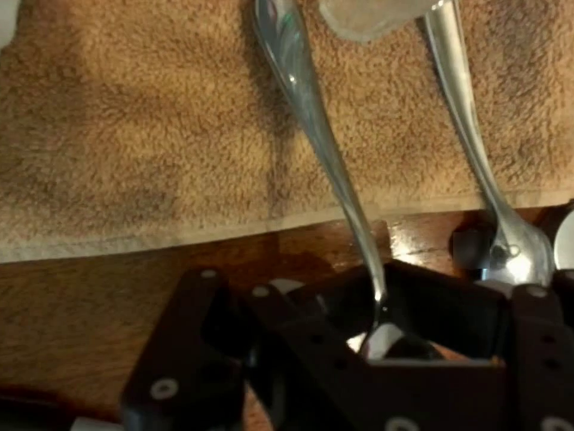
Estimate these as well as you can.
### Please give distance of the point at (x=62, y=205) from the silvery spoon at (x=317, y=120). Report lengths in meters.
roughly 0.099 m

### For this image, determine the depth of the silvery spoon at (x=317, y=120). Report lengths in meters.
It's about 0.169 m away.

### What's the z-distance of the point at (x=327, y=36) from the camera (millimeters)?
Approximately 178 mm.

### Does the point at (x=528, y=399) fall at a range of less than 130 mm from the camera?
yep

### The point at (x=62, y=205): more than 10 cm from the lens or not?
yep

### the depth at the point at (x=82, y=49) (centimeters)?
Around 15.8 cm.

